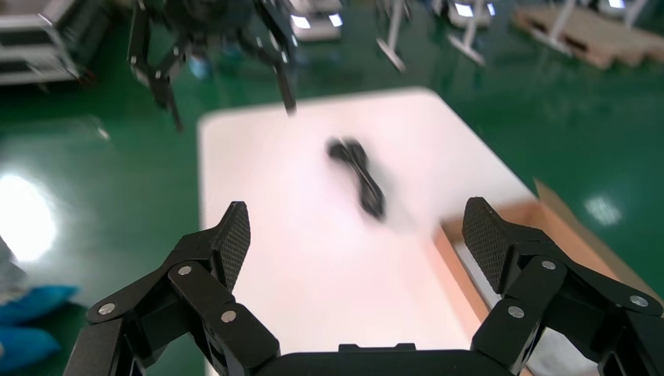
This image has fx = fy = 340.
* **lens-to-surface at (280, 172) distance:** 63 cm.
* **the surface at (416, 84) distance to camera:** 231 cm.
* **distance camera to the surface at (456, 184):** 64 cm.
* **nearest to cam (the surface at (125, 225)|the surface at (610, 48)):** The surface at (125, 225).
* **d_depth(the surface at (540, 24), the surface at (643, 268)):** 170 cm.
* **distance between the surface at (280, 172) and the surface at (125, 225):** 108 cm.
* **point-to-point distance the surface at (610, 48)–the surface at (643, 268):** 209 cm.
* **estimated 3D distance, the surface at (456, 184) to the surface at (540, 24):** 329 cm.
